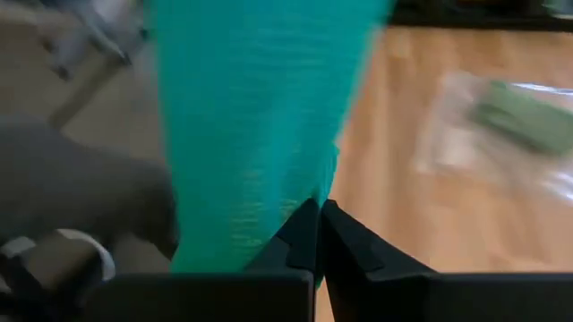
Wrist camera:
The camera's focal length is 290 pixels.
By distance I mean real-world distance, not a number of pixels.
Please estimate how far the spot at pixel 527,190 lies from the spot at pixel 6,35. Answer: About 330.3 cm.
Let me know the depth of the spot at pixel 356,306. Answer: 6.3 cm from the camera.
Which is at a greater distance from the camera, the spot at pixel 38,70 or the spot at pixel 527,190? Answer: I'd go with the spot at pixel 38,70.
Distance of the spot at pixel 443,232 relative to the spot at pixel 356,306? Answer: About 23.5 cm, straight-line.
